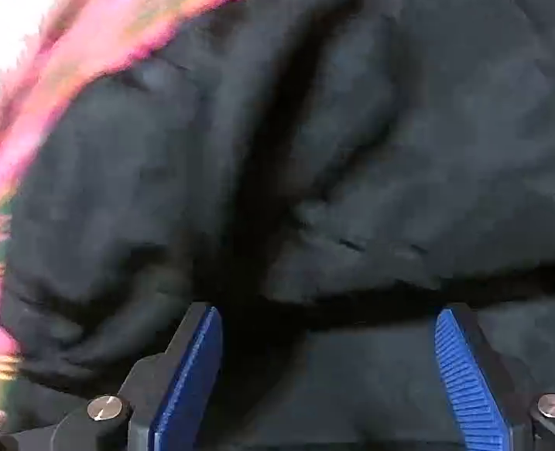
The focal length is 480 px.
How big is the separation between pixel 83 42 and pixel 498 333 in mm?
773

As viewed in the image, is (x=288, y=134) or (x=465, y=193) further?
(x=288, y=134)

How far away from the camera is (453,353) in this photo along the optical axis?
95 millimetres

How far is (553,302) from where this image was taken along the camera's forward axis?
0.15 m

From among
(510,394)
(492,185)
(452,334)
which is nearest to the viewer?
(510,394)

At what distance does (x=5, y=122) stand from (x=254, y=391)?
843 mm

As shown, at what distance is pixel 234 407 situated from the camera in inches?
8.46

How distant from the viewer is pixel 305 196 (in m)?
0.18

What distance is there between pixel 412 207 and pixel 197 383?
9.9cm

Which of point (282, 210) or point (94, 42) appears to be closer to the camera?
point (282, 210)

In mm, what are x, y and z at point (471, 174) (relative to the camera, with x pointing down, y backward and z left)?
(-17, -149, -64)

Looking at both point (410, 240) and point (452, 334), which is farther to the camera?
point (410, 240)

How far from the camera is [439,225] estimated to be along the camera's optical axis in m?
0.15

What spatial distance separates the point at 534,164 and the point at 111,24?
702 millimetres

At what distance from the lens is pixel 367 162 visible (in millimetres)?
168

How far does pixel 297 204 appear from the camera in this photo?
0.18 metres

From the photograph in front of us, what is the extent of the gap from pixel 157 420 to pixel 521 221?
0.13m

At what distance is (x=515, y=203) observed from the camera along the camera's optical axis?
0.467ft

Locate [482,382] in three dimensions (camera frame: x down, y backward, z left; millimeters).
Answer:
(29, -76, -36)

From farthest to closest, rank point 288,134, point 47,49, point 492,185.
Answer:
point 47,49
point 288,134
point 492,185

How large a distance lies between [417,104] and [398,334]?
91 millimetres

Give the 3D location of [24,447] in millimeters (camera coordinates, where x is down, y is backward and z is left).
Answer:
(40, -70, 46)

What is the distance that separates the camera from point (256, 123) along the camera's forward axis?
0.17 m
